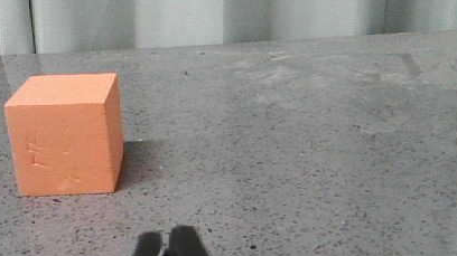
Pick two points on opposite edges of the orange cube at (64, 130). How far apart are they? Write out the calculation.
Actual size ≈ 8.0 cm
Edge pixels: (62, 74), (67, 194)
Size in the image = sqrt((67 - 62)^2 + (194 - 74)^2) = 120 px
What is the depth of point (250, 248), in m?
0.283
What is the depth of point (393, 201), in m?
0.317
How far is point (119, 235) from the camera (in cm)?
30.1
